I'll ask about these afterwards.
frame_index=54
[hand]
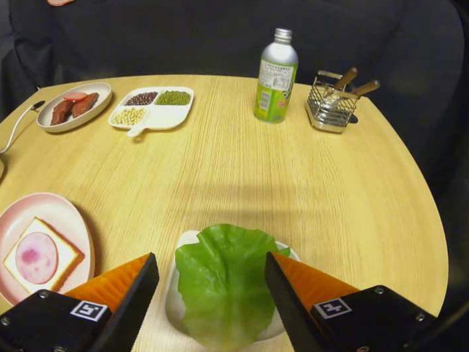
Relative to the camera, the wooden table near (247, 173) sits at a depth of 12.1 inches.
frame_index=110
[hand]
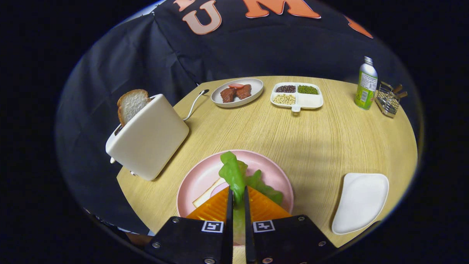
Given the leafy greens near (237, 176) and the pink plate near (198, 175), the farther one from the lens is the pink plate.
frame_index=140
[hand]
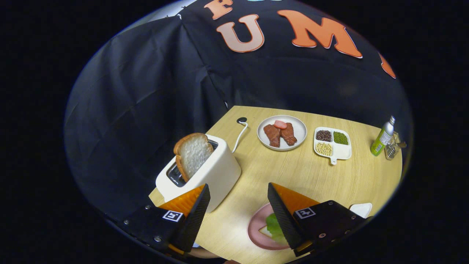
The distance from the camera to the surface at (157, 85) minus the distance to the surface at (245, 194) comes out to 10.7 inches.
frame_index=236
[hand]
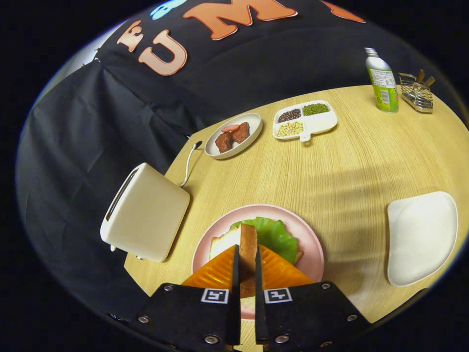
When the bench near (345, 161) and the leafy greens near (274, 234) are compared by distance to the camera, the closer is the leafy greens.
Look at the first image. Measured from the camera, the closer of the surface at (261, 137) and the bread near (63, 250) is the bread near (63, 250).
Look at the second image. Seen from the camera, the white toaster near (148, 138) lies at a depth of 9.6 inches.
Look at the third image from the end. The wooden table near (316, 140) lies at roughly 8.9 inches from the camera.
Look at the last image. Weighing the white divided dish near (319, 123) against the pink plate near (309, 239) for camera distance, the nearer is the pink plate.
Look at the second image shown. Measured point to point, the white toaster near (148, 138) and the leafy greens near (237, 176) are 9.1 inches apart.
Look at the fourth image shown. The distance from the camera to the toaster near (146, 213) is 11.1 inches.
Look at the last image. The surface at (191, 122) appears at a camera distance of 38.9 inches.
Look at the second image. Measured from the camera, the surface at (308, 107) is 11.3 inches away.
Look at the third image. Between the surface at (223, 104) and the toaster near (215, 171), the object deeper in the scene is the surface at (223, 104).
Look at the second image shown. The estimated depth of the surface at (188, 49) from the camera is 28.3 inches.
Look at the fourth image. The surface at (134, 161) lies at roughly 33.7 inches from the camera.
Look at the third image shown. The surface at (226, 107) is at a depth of 40.3 inches.
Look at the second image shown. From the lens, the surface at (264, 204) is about 3.8 inches away.
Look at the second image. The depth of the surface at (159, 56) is 26.6 inches.
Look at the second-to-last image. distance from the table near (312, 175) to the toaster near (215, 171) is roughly 11.2 inches
